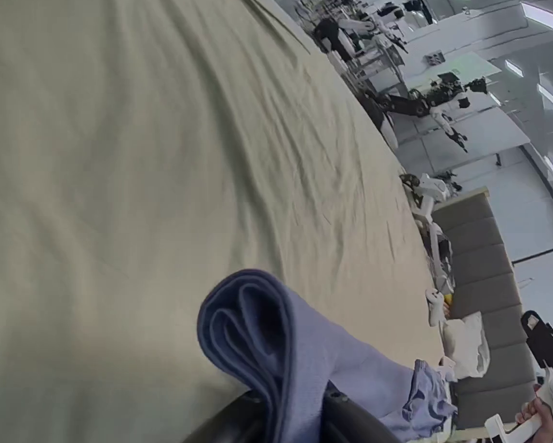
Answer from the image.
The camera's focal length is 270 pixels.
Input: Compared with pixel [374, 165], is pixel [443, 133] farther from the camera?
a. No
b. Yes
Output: b
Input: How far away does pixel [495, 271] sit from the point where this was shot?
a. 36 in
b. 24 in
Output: a
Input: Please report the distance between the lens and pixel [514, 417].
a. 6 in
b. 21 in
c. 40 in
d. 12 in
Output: b
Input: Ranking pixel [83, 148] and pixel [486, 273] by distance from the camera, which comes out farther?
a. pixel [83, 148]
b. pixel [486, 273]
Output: b
